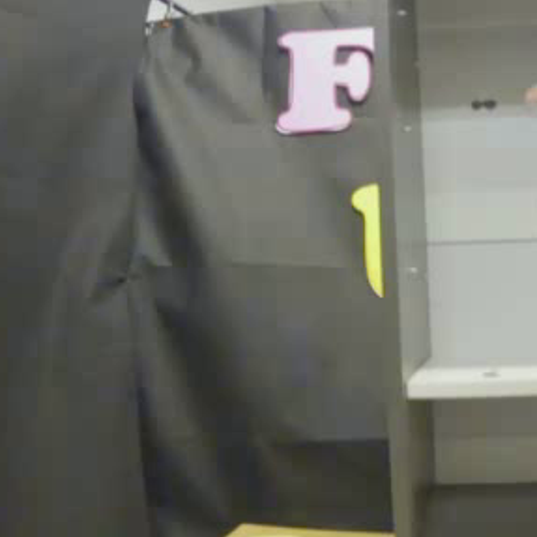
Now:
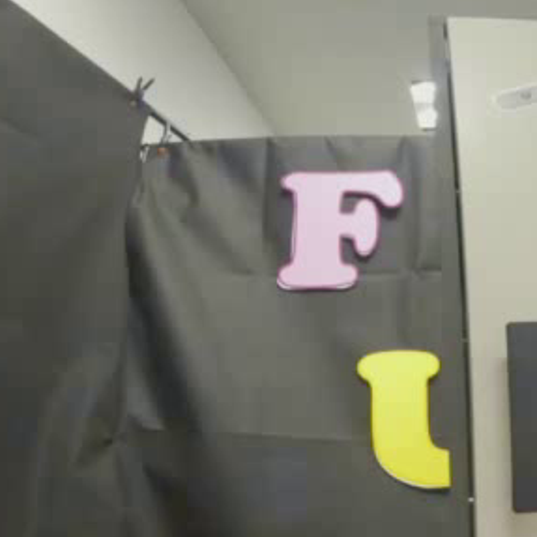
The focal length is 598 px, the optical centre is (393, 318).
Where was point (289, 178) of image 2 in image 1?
[285, 38]
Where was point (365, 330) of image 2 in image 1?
[360, 165]
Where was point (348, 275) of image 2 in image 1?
[343, 118]
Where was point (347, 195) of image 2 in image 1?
[340, 49]
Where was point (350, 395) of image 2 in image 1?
[345, 225]
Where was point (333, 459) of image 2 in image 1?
[328, 284]
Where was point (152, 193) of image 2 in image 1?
[157, 61]
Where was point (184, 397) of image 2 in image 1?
[190, 238]
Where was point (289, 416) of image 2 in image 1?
[287, 246]
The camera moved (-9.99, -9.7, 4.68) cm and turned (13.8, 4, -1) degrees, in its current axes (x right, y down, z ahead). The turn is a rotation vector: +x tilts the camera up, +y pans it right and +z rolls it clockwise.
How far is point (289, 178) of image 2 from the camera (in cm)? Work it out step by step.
In image 1: (285, 38)
Lens distortion: too large to triangulate
Estimated depth ≈ 153.6 cm
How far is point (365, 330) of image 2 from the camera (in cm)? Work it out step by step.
In image 1: (360, 165)
Lens distortion: too large to triangulate
Estimated depth ≈ 132.2 cm
